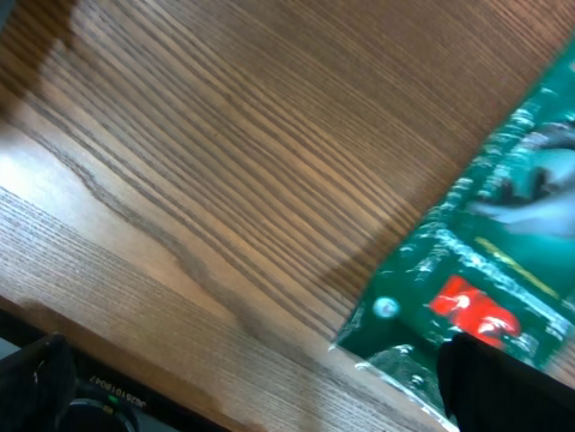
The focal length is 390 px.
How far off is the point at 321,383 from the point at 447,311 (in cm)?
11.3

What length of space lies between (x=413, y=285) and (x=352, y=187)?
8.4cm

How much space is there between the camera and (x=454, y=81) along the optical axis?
0.255 metres

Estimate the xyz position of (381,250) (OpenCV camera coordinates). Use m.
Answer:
(0.067, 0.025, 0.284)

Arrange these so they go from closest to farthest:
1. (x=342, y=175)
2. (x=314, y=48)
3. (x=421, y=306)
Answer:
(x=314, y=48), (x=342, y=175), (x=421, y=306)

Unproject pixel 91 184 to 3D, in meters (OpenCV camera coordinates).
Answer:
(-0.131, -0.021, 0.252)

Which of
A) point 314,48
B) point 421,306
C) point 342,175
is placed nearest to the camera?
point 314,48

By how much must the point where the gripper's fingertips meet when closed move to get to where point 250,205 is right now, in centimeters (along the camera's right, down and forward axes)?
(-1.8, -4.1, 17.1)

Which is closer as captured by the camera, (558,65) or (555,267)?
(558,65)

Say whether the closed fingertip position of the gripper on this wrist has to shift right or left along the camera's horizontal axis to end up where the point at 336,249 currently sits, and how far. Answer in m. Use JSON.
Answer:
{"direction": "right", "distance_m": 0.041}

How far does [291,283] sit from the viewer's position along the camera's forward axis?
28.6 cm

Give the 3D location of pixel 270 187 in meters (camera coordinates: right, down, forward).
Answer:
(-0.012, -0.019, 0.263)

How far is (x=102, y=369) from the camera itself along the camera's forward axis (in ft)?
0.954

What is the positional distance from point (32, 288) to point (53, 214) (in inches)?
2.40

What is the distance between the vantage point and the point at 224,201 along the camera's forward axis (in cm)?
26.3

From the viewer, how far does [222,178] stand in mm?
259

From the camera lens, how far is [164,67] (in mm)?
235

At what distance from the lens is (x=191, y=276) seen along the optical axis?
10.92 inches

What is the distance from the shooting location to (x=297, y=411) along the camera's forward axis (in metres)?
0.321

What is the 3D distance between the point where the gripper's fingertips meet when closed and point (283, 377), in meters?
0.235

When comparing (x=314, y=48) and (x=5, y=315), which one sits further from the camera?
(x=5, y=315)

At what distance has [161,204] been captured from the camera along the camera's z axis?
0.853 ft

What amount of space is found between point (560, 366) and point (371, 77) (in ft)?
0.930

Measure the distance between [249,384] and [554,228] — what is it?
249 millimetres

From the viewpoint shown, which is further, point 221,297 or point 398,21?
point 221,297

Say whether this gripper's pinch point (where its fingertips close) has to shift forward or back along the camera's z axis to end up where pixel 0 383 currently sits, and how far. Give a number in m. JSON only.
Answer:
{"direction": "back", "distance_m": 0.028}

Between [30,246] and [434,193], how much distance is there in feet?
0.932
